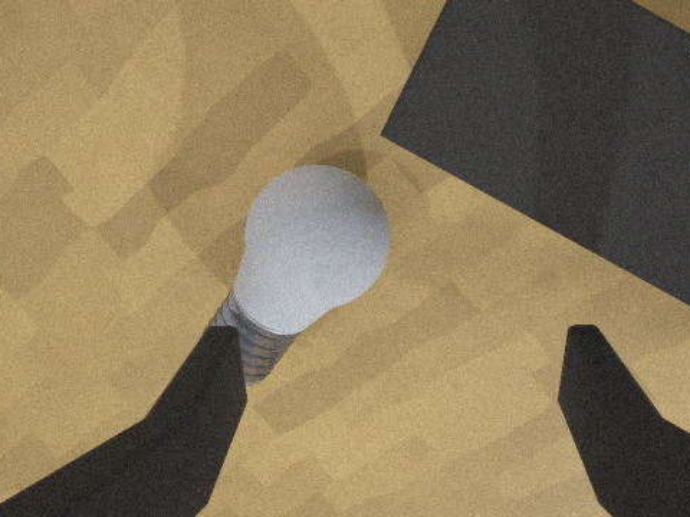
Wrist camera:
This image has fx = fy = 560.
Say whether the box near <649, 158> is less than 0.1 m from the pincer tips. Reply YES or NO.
YES.
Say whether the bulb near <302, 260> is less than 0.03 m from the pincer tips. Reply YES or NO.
NO.
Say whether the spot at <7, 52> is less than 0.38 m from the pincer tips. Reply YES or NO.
YES.
